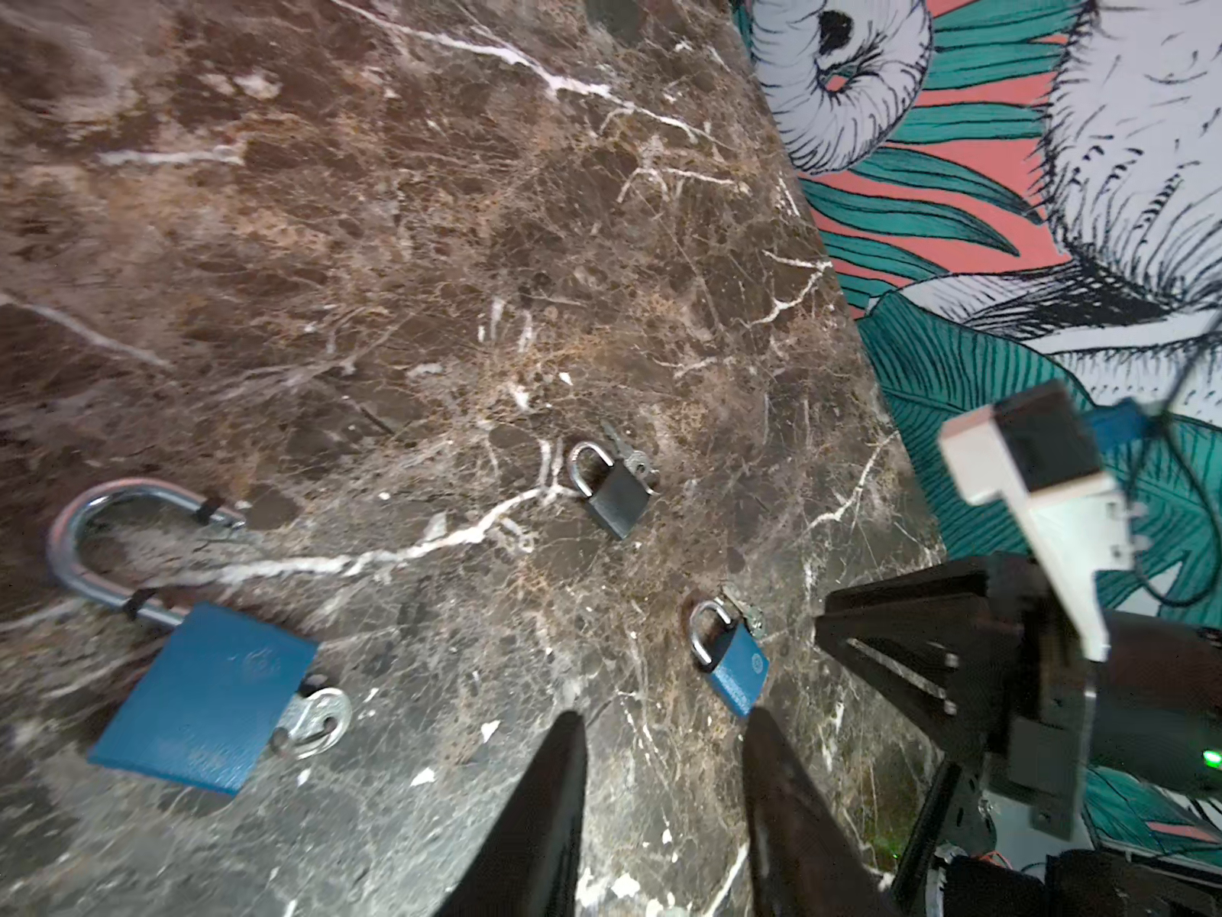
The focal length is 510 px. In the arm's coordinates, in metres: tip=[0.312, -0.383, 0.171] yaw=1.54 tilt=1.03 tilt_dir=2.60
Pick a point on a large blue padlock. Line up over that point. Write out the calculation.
Large blue padlock: at (216, 701)
Spot straight below the gripper: (407, 699)
Offset right in the image ≈ -0.060 m
Offset up in the image ≈ 0.003 m
Image right, in the arm's axes = (cos(yaw), sin(yaw)) = (cos(1.54), sin(1.54)) = (0.031, 1.000)
Image up, in the arm's axes = (-sin(yaw), cos(yaw)) = (-1.000, 0.031)
Move = offset right × image right + offset up × image up = -0.060 × (0.031, 1.000) + 0.003 × (-1.000, 0.031) = (-0.005, -0.060) m
Goal = tip + move = (0.312, -0.383) + (-0.005, -0.060) = (0.307, -0.443) m
Length of the move = √((-0.005)² + (-0.060)²) = 0.060 m
Lined up to begin with (within 0.02 m)? 0.060 ≥ 0.02, so no
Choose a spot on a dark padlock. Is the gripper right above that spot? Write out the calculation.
Dark padlock: at (619, 501)
Spot straight below the gripper: (407, 699)
Offset right in the image ≈ 0.088 m
Offset up in the image ≈ 0.087 m
Image right, in the arm's axes = (cos(yaw), sin(yaw)) = (cos(1.54), sin(1.54)) = (0.031, 1.000)
Image up, in the arm's axes = (-sin(yaw), cos(yaw)) = (-1.000, 0.031)
Move = offset right × image right + offset up × image up = 0.088 × (0.031, 1.000) + 0.087 × (-1.000, 0.031) = (-0.084, 0.091) m
Goal = tip + move = (0.312, -0.383) + (-0.084, 0.091) = (0.228, -0.292) m
Length of the move = √((-0.084)² + 0.091²) = 0.124 m
Lined up (within 0.02 m)? 0.124 ≥ 0.02, so no
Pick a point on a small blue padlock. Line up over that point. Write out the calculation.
Small blue padlock: at (735, 663)
Spot straight below the gripper: (407, 699)
Offset right in the image ≈ 0.173 m
Offset up in the image ≈ 0.010 m
Image right, in the arm's axes = (cos(yaw), sin(yaw)) = (cos(1.54), sin(1.54)) = (0.031, 1.000)
Image up, in the arm's axes = (-sin(yaw), cos(yaw)) = (-1.000, 0.031)
Move = offset right × image right + offset up × image up = 0.173 × (0.031, 1.000) + 0.010 × (-1.000, 0.031) = (-0.005, 0.173) m
Goal = tip + move = (0.312, -0.383) + (-0.005, 0.173) = (0.307, -0.210) m
Length of the move = √((-0.005)² + 0.173²) = 0.173 m
Lined up to begin with (within 0.02 m)? 0.173 ≥ 0.02, so no
